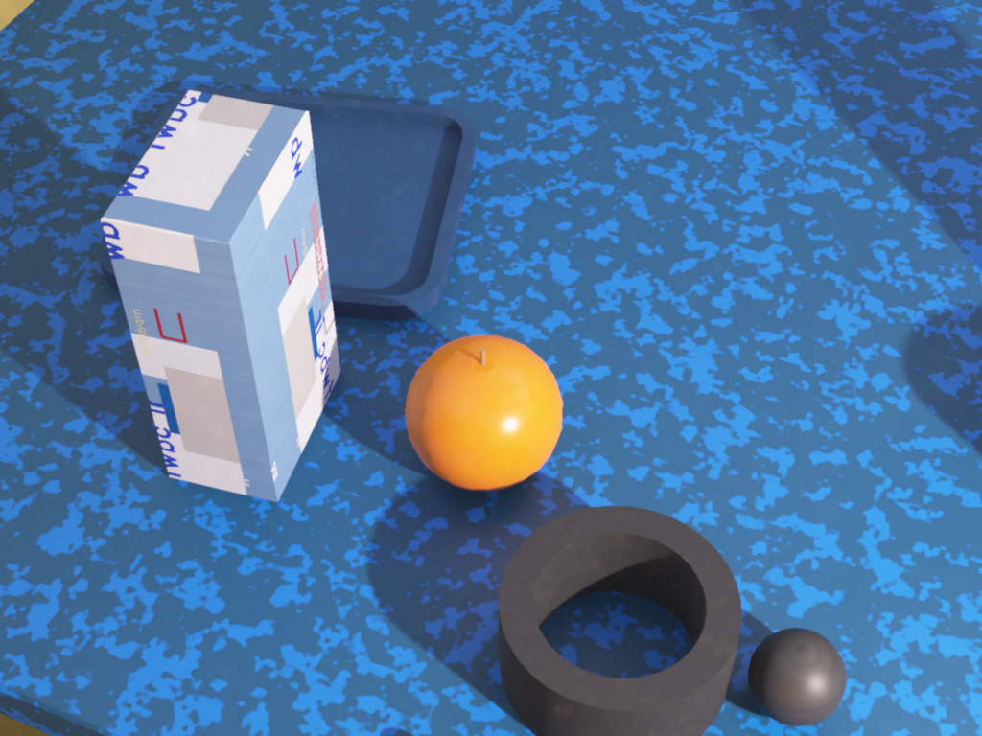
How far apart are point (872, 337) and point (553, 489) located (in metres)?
0.21

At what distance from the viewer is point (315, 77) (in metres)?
1.00

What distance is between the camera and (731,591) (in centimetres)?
67.4

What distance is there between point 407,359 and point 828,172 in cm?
29.6

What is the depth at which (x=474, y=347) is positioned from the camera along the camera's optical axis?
2.441 feet

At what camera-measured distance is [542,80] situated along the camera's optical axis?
1.00m

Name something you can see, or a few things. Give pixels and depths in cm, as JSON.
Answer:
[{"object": "box", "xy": [228, 290], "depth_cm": 65.9}]

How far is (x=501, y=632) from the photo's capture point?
0.67 meters

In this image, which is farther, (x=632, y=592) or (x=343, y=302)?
(x=343, y=302)

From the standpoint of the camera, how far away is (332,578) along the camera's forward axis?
0.74 meters

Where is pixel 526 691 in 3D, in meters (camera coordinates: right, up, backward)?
(0.016, -0.140, -0.662)

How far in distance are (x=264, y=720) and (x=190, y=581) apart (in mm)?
87

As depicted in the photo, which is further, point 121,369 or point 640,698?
point 121,369

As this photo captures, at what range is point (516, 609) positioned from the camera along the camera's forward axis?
669mm

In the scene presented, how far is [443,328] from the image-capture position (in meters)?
0.85

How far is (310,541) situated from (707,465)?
20.6 cm

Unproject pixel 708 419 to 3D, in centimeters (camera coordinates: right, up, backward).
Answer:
(11.4, -2.7, -80.4)

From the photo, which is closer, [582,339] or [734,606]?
[734,606]
